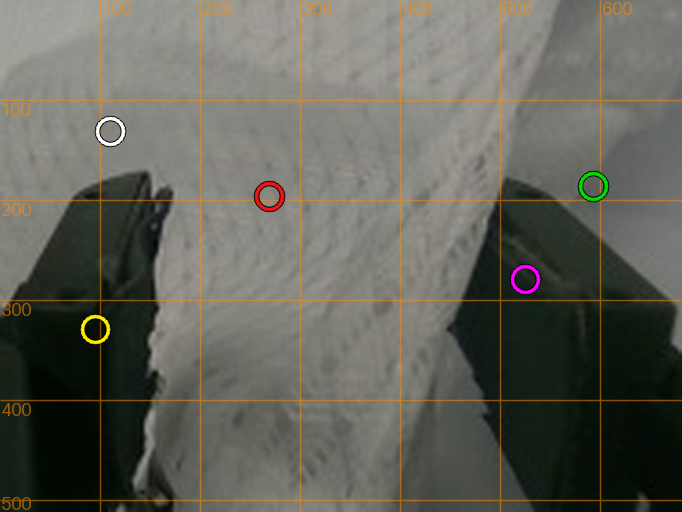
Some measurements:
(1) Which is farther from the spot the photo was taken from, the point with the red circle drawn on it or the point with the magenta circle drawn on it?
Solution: The point with the red circle drawn on it
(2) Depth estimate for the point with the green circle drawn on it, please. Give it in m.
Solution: 0.115 m
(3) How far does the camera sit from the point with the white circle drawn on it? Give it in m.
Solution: 0.181 m
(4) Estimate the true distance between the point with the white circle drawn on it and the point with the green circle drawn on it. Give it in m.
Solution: 0.113 m
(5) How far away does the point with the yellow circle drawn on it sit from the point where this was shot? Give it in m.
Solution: 0.070 m
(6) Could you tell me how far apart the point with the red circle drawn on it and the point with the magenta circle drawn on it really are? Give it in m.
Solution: 0.079 m
